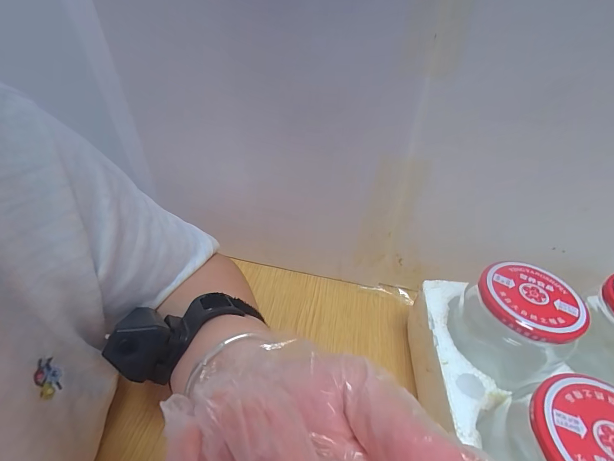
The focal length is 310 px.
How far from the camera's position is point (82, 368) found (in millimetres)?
217

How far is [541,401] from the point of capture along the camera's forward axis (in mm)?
177

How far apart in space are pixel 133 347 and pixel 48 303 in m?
0.054

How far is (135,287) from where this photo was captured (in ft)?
0.748

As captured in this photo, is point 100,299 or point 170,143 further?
point 170,143

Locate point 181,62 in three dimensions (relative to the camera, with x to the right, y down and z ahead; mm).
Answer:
(-126, -169, 311)

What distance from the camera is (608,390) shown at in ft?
0.593

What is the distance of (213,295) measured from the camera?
239mm

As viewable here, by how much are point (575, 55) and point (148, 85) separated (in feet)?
1.381

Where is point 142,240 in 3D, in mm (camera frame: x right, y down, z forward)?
(-121, 8, 227)

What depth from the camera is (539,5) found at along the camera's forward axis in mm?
195

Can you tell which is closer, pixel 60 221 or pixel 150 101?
pixel 60 221

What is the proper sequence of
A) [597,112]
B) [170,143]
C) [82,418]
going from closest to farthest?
[82,418], [597,112], [170,143]

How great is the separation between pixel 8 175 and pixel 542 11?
1.058ft

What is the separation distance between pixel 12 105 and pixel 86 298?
113 mm

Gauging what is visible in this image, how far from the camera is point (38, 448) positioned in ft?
0.596

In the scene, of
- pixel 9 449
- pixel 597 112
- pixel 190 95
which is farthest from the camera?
pixel 190 95

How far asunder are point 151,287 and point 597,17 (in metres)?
0.377

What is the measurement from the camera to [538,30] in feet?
0.696

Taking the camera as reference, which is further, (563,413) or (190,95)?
(190,95)

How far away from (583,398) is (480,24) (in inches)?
9.27

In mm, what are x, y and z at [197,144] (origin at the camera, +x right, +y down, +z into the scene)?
(-150, -119, 425)

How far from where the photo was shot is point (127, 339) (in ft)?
0.595
